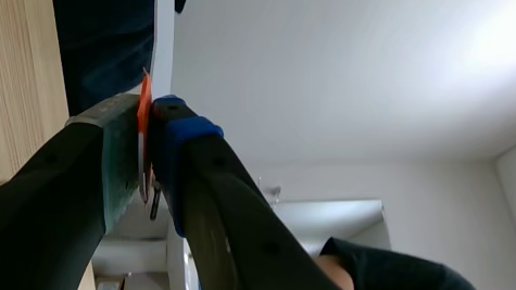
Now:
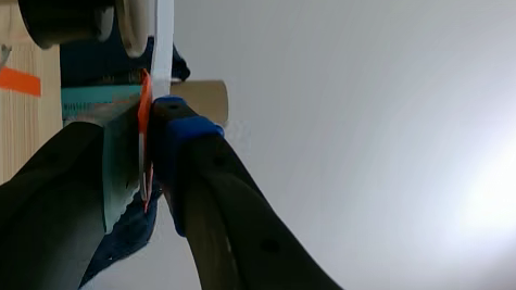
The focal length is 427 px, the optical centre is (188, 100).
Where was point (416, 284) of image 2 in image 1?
[405, 119]
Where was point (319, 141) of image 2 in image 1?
out of view
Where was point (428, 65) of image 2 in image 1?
out of view
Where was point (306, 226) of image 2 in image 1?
[307, 65]
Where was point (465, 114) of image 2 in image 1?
out of view
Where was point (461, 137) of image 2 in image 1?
out of view
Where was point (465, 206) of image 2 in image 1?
[469, 47]
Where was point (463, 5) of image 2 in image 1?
out of view
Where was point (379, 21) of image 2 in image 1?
out of view
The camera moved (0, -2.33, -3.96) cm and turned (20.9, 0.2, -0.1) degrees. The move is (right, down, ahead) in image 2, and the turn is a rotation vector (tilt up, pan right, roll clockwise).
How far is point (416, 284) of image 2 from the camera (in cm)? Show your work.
In image 1: (405, 119)
Lens distortion: small
With the camera's turn undone = (405, 119) rotated by (-20.9, -0.2, 0.1) degrees = (422, 285)
Parallax in x = 422 - 416 = 6 px, too small to triangulate
Estimated depth: about 178.6 cm
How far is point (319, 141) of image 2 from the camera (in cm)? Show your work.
In image 1: out of view, so can't triangulate
Estimated depth: about 126.1 cm
